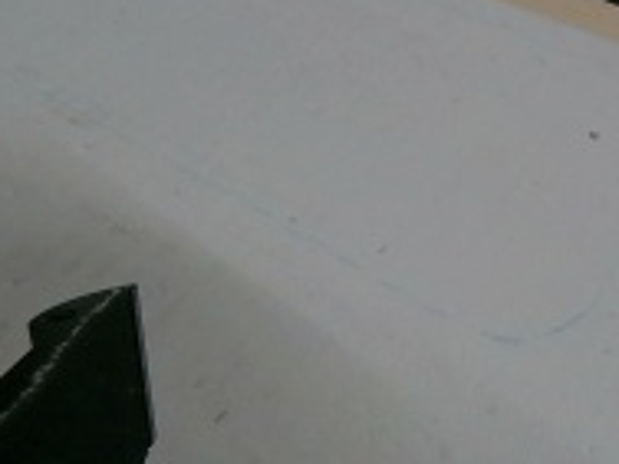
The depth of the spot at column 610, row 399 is 22 cm.
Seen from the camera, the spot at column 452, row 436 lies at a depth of 22 cm.
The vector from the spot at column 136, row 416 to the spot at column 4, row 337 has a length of 18 cm.
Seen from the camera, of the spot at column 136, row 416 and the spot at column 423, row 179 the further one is the spot at column 423, row 179.
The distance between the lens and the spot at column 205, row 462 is 22 cm.
